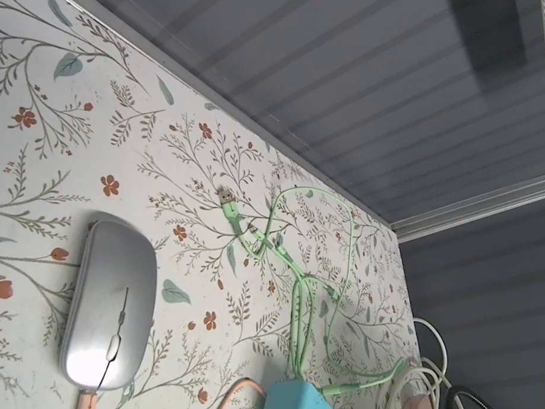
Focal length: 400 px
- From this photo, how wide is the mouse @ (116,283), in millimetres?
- 53 mm
